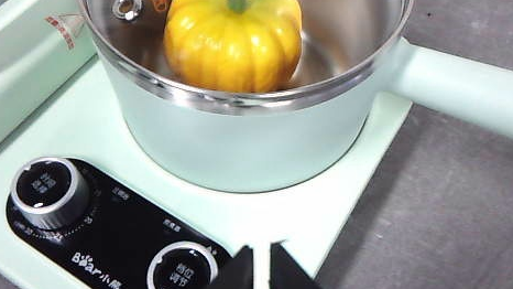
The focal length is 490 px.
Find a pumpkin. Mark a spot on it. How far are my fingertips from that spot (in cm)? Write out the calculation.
Where the fingertips would meet: pixel (263, 261), depth ≈ 12.3 cm
Pumpkin: pixel (232, 39), depth ≈ 26.0 cm
Ahead = object depth − fingertip depth = 26.0 − 12.3 = 13.7 cm
Right of the fingertips ≈ -1.5 cm
Down from the fingertips ≈ -8.3 cm
Straight-line distance = √(ahead² + right² + down²) = √(13.7² + (-1.5)² + (-8.3)²) = 16.1 cm
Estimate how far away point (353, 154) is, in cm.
28.8
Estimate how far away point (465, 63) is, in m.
0.241
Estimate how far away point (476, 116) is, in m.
0.241
